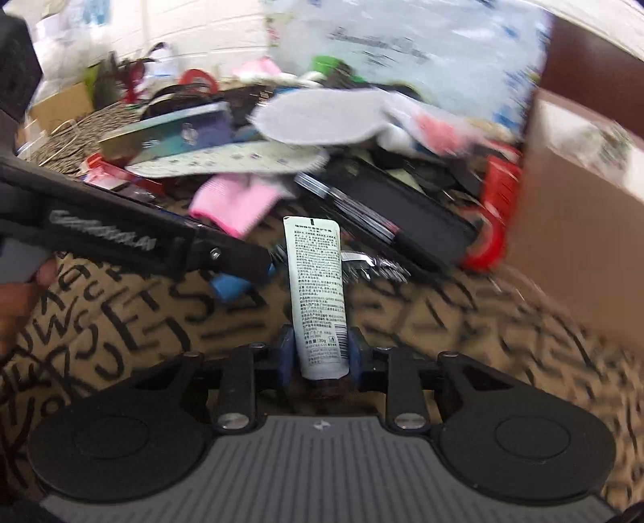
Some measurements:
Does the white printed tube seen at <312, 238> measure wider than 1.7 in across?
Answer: no
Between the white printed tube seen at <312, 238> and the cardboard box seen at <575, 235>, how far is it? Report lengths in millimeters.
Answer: 163
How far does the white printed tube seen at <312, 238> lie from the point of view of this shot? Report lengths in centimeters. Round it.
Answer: 15
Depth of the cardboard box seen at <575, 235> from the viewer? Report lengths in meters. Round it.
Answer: 0.14
